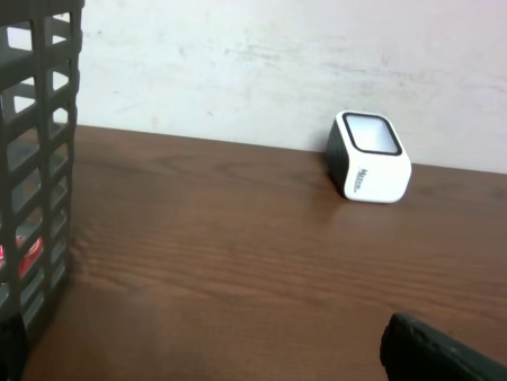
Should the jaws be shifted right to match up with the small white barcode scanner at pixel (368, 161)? Yes.
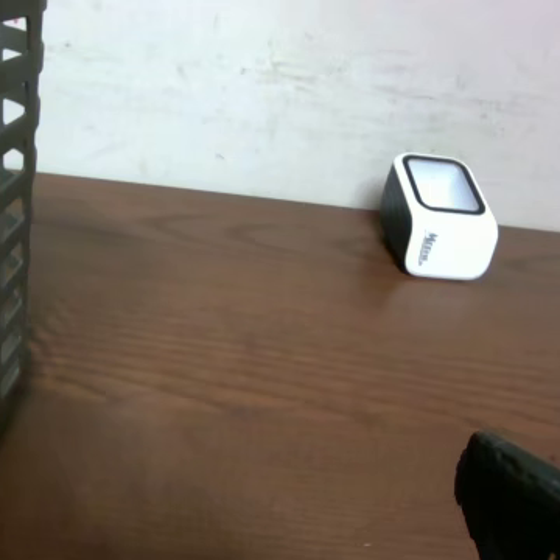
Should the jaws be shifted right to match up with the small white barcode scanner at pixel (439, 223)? Yes.
